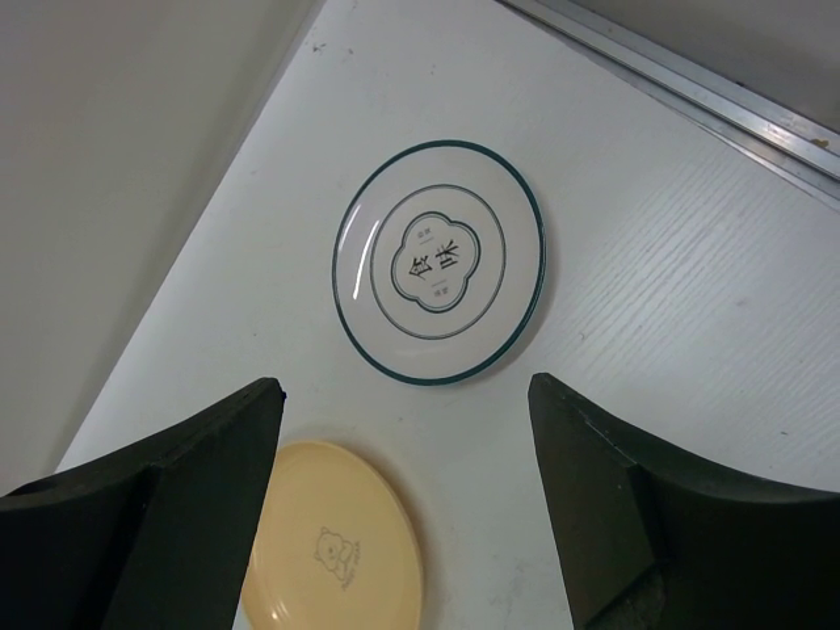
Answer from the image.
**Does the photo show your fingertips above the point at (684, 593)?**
yes

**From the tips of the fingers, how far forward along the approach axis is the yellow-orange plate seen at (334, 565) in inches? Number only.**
1.4

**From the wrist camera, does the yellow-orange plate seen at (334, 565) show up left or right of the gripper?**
left

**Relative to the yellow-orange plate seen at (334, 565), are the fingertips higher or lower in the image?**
higher

